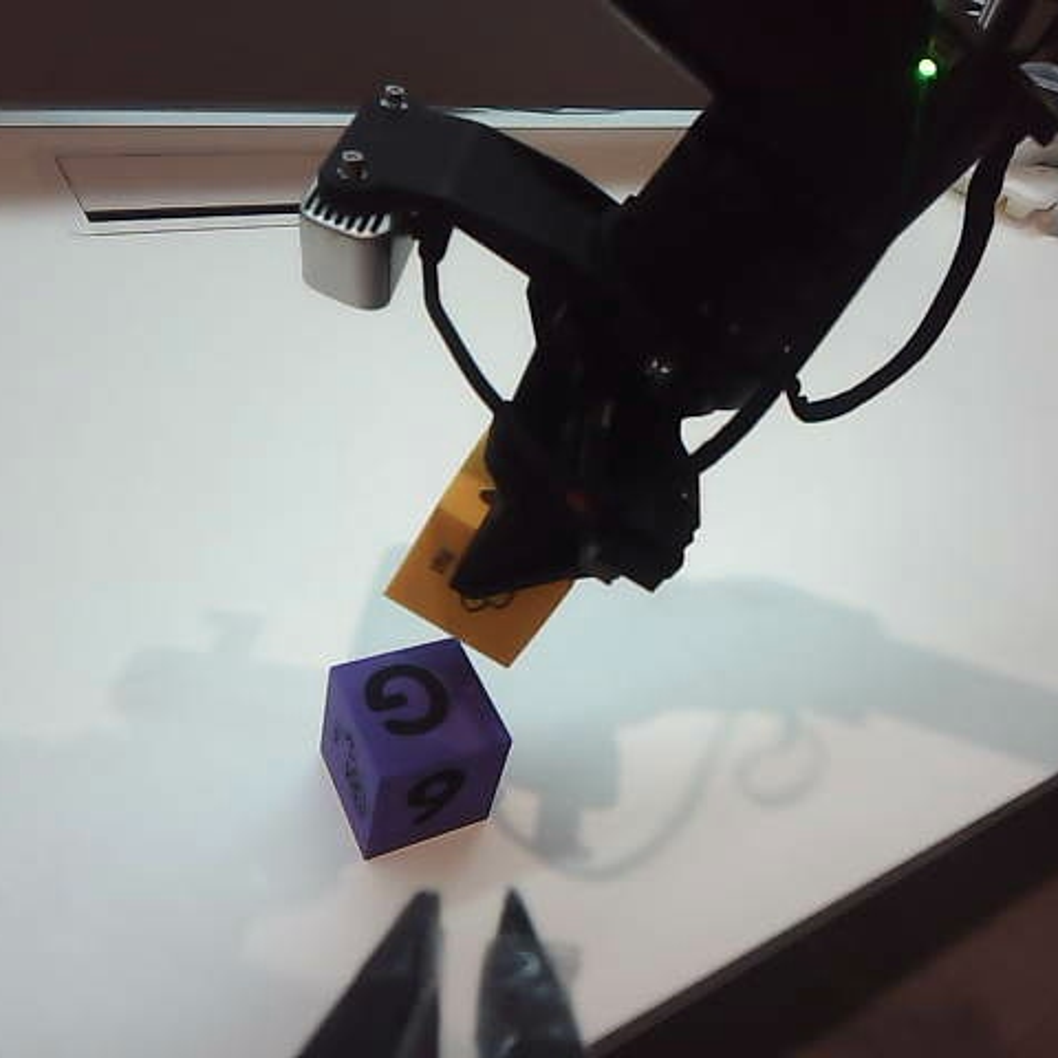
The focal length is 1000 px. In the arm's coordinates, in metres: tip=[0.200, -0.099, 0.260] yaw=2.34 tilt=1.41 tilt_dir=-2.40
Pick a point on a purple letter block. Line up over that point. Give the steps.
Purple letter block: at (413, 732)
Spot straight below the gripper: below the image
Gap right in the image ≈ -0.011 m
Gap up in the image ≈ 0.175 m
Image right, in the arm's axes = (cos(yaw), sin(yaw)) = (cos(2.34), sin(2.34)) = (-0.696, 0.718)
Image up, in the arm's axes = (-sin(yaw), cos(yaw)) = (-0.718, -0.696)
Move = gap right × image right + gap up × image up = -0.011 × (-0.696, 0.718) + 0.175 × (-0.718, -0.696) = (-0.118, -0.130) m
Goal = tip + move = (0.200, -0.099) + (-0.118, -0.130) = (0.082, -0.229) m
Distance to move = √((-0.118)² + (-0.130)²) = 0.176 m
Lined up before moving (within 0.02 m)? 0.176 ≥ 0.02, so no
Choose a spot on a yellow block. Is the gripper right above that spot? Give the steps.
Yellow block: at (497, 627)
Spot straight below the gripper: below the image
Gap right in the image ≈ 0.012 m
Gap up in the image ≈ 0.192 m
Image right, in the arm's axes = (cos(yaw), sin(yaw)) = (cos(2.34), sin(2.34)) = (-0.696, 0.718)
Image up, in the arm's axes = (-sin(yaw), cos(yaw)) = (-0.718, -0.696)
Move = gap right × image right + gap up × image up = 0.012 × (-0.696, 0.718) + 0.192 × (-0.718, -0.696) = (-0.146, -0.125) m
Goal = tip + move = (0.200, -0.099) + (-0.146, -0.125) = (0.054, -0.224) m
Distance to move = √((-0.146)² + (-0.125)²) = 0.192 m
Lined up (within 0.02 m)? 0.192 ≥ 0.02, so no
